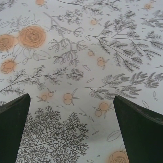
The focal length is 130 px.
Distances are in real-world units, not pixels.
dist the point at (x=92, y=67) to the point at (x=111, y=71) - 28 mm
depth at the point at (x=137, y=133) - 98 mm
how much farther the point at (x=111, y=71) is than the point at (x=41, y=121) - 27 mm
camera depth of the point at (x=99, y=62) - 190 mm
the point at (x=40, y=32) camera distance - 196 mm
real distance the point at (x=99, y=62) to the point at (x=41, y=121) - 110 mm
